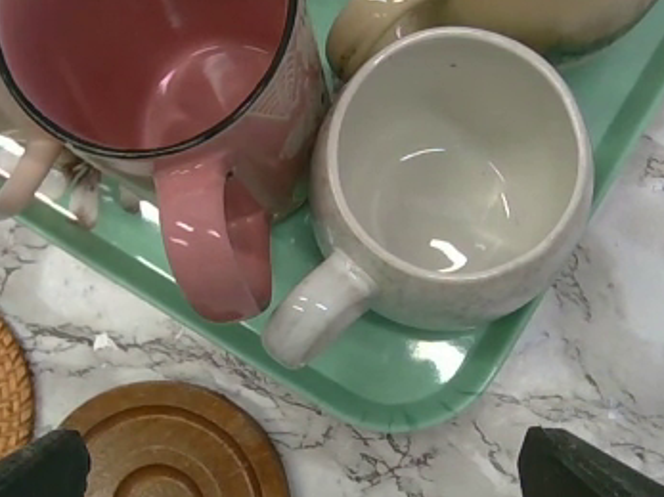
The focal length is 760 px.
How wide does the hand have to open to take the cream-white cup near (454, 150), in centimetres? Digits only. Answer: 8.2
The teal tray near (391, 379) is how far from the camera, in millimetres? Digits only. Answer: 309
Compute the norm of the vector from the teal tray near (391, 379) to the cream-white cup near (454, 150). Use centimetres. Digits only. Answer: 9.5
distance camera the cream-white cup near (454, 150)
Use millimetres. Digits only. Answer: 298
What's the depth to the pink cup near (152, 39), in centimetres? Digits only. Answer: 27.8
